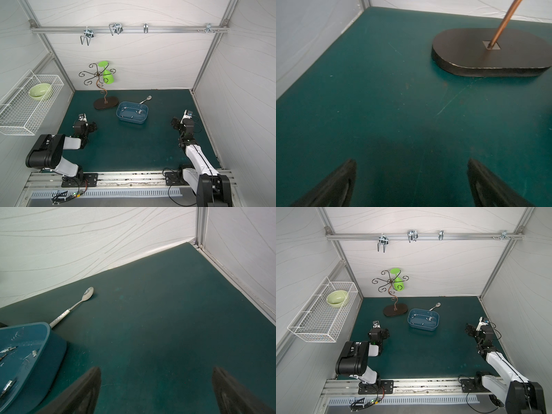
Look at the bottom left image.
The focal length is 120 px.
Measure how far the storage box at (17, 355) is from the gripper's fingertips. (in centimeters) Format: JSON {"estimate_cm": 41.9}
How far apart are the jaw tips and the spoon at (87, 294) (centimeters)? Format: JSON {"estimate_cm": 38.2}
